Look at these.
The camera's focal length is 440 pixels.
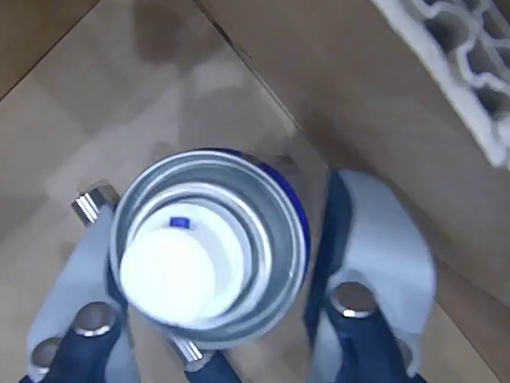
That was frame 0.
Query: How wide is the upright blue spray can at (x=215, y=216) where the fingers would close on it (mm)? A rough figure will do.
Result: Edge to edge, the upright blue spray can at (x=215, y=216) spans 45 millimeters.
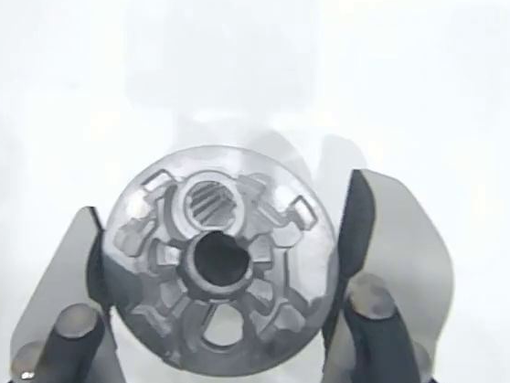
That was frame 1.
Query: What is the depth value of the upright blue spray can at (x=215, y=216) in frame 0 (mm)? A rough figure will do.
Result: Looking through the camera, the upright blue spray can at (x=215, y=216) in frame 0 is about 93 millimeters away.
